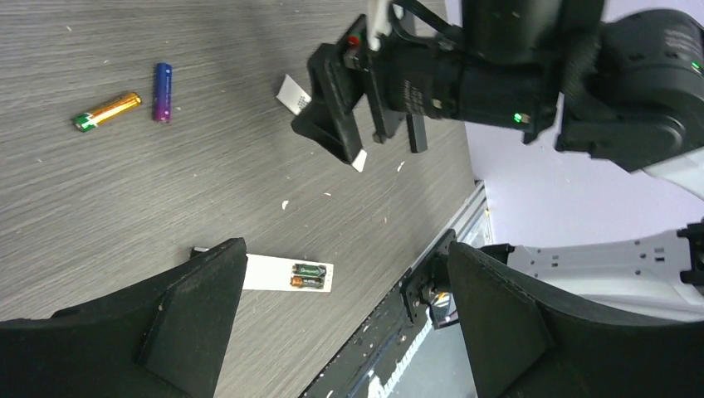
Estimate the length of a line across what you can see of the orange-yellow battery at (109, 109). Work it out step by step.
Actual size ≈ 4.2 cm
Edge pixels: (76, 126), (138, 95)
Apparent size = √((138 - 76)² + (126 - 95)²) = 69 px
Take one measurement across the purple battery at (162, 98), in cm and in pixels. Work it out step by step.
Actual size ≈ 4.4 cm
Edge pixels: (161, 122), (164, 63)
Apparent size = √((164 - 161)² + (122 - 63)²) = 59 px
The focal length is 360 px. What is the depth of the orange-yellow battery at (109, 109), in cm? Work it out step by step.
Distance from the camera = focal length · actual size / apparent size = 360 · 4.2 / 69 = 21.9 cm
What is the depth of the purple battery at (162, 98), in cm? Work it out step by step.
Distance from the camera = focal length · actual size / apparent size = 360 · 4.4 / 59 = 26.8 cm
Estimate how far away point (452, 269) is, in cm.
14.0
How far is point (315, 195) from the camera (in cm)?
39.6
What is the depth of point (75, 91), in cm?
22.7
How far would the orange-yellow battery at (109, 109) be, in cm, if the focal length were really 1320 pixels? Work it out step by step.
Distance from the camera = focal length · actual size / apparent size = 1320 · 4.2 / 69 = 80.3 cm
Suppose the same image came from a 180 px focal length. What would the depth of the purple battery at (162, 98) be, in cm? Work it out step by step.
Distance from the camera = focal length · actual size / apparent size = 180 · 4.4 / 59 = 13.4 cm
